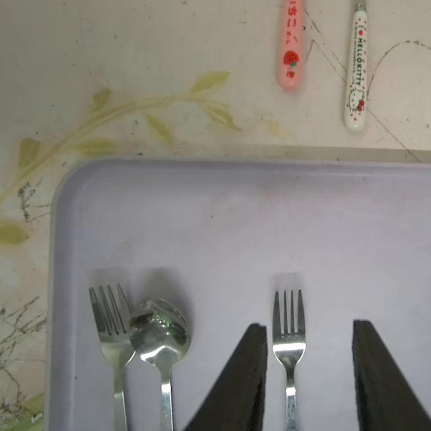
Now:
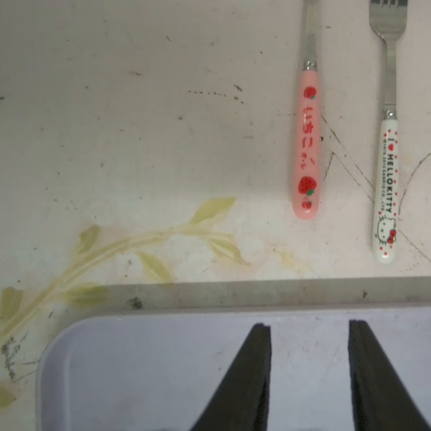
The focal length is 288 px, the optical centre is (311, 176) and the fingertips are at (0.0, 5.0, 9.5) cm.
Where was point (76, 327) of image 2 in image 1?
[88, 166]
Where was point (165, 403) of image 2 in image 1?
[163, 244]
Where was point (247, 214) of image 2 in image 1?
[239, 87]
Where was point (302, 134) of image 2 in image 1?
[287, 16]
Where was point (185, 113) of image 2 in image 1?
out of view
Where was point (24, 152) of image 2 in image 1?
[48, 22]
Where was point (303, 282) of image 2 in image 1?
[286, 148]
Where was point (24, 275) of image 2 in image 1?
[42, 128]
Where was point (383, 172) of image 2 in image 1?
[354, 53]
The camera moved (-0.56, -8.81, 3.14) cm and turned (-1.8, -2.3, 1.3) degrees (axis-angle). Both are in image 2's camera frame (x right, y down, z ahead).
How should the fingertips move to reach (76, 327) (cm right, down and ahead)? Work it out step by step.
Match in image 1: (88, 166)
Lens distortion: small
Corrected for the turn = (88, 166) rotated by (1.8, 2.3, -1.3) degrees = (105, 162)
Disparity in y = 162 - 327 = -165 px
Pixels from centre = 162 - 176 = -14 px
Depth = (focal length * move down - pixels from centre * move ahead) / disparity = (288 * (-8.81) - (-14) * 3.14) / (-165) = (-2537.28 - (-43.96)) / (-165) = -2493.32 / (-165) = 15.1 cm
Right of the camera ~ -12.4 cm
Down from the camera ~ 7.5 cm
Offset = (right, down, depth) - fingertips = (-12.4, 7.5, 15.1) - (0.0, 5.0, 9.5) = (-12.4, 2.5, 5.6) cm
Is that point where the fingertips would close? no
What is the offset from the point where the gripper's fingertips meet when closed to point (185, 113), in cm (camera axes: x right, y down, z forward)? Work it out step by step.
Match in image 1: out of view, so can't triangulate
Depth ~ 17.4 cm
Right of the camera ~ -7.6 cm
Down from the camera ~ -3.6 cm
Offset = (right, down, depth) - fingertips = (-7.6, -3.6, 17.4) - (0.0, 5.0, 9.5) = (-7.6, -8.6, 7.9) cm
Is that point where the fingertips would close? no
